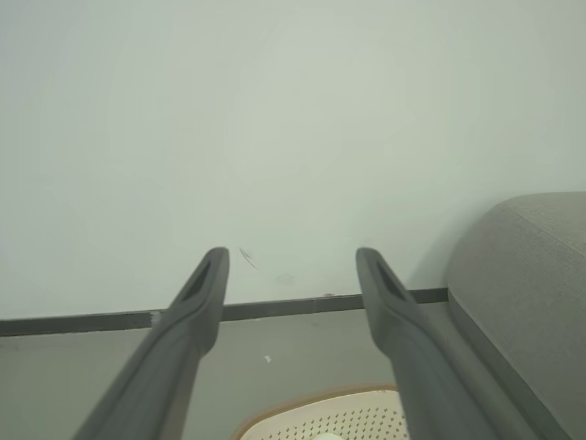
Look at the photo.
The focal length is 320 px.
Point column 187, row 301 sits 86 mm from the camera.
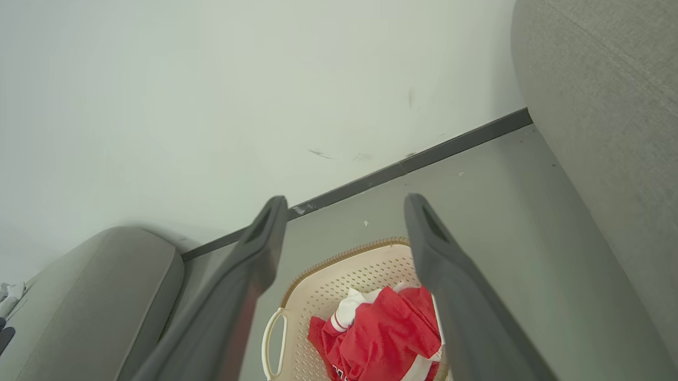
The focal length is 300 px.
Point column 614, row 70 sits 219 mm from the camera.
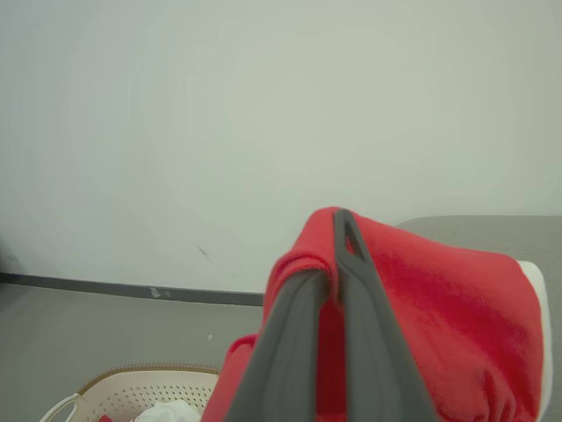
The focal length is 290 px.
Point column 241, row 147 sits 607 mm from the camera.
